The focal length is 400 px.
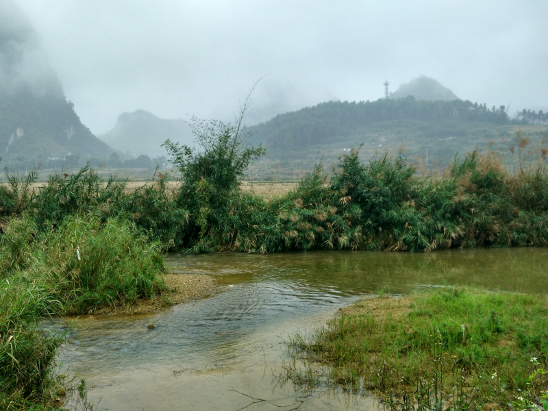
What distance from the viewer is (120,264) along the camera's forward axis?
700 centimetres

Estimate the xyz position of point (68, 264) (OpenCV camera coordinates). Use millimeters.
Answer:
(-3437, 990, 6577)

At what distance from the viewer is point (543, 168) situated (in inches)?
592

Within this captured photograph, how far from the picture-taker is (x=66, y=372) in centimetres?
438

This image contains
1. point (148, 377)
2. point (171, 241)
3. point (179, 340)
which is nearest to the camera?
point (148, 377)

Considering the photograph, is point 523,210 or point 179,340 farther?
point 523,210

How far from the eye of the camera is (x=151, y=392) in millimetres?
3999

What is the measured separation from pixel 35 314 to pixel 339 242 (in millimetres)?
10104

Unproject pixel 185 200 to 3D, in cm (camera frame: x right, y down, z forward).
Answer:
(-302, -17, 1362)

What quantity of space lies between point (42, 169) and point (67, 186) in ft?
249

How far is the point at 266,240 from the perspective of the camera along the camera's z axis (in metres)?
12.6

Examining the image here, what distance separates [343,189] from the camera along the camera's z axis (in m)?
14.0

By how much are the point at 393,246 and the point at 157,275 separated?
834 centimetres

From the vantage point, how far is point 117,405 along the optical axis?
147 inches

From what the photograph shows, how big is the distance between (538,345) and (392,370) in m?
1.74

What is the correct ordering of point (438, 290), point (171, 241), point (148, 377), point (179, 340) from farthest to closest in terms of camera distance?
1. point (171, 241)
2. point (438, 290)
3. point (179, 340)
4. point (148, 377)

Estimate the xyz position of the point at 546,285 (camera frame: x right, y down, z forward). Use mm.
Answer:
(5535, 1639, 8352)

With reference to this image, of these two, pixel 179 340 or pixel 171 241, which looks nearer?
pixel 179 340

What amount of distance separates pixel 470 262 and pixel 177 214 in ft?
28.8

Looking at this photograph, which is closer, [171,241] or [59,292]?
[59,292]

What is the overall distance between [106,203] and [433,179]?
11.6m

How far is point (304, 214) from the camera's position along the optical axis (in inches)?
524

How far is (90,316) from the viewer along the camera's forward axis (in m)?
6.28
